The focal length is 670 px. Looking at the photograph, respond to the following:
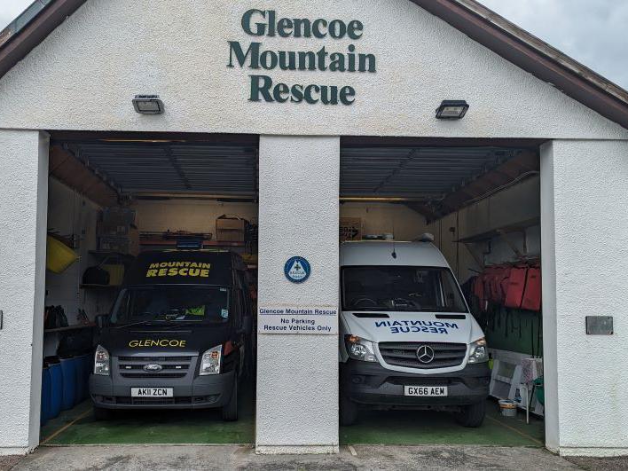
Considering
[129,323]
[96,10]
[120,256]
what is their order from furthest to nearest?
[120,256] > [129,323] > [96,10]

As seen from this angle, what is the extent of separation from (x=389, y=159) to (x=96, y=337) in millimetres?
4957

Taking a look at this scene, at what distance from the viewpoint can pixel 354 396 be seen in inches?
308

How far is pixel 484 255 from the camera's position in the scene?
1232cm

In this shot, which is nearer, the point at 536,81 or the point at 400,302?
the point at 536,81

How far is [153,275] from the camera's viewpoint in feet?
31.2

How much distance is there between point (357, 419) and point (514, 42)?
4977 millimetres

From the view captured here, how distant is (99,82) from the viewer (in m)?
7.15

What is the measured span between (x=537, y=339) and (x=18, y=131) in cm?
715

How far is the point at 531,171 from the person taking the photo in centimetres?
910

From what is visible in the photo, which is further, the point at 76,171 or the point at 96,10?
the point at 76,171

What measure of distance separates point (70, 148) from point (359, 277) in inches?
173

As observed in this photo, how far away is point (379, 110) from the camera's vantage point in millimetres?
7450

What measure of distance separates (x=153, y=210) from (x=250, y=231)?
215 cm

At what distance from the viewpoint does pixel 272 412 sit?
23.3 feet

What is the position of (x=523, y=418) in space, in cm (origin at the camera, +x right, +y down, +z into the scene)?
(288, 252, 930)

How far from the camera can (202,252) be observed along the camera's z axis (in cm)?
999

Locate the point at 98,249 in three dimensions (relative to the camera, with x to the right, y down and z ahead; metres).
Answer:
(-4.11, 0.27, 12.56)

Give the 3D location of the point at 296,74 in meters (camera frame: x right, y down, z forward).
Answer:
(-0.19, -1.79, 7.39)

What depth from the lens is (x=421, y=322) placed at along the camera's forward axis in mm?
8303

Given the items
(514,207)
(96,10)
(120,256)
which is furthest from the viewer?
(120,256)

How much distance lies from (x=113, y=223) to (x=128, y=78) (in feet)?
19.8

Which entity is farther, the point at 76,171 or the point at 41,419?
the point at 76,171
